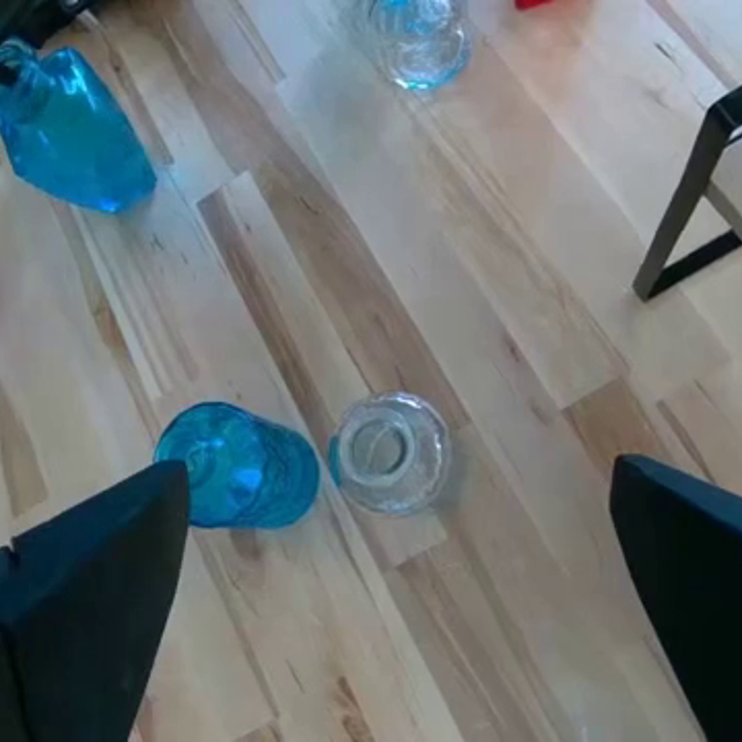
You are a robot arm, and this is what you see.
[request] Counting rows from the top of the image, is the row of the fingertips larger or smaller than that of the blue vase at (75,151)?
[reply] larger
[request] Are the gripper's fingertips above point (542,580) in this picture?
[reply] yes
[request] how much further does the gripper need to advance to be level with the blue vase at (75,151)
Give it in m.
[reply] 0.328m
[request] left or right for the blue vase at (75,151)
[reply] left
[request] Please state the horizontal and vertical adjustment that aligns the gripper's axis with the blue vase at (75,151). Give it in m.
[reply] left by 0.171m and up by 0.038m
